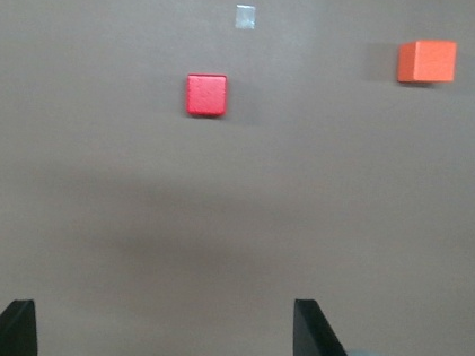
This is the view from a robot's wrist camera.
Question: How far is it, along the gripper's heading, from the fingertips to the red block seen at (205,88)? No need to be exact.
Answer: 39 cm or so.

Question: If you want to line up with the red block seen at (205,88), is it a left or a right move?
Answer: Right for the red block seen at (205,88).

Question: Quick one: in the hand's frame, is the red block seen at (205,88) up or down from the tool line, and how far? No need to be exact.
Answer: Shift 10 cm up.

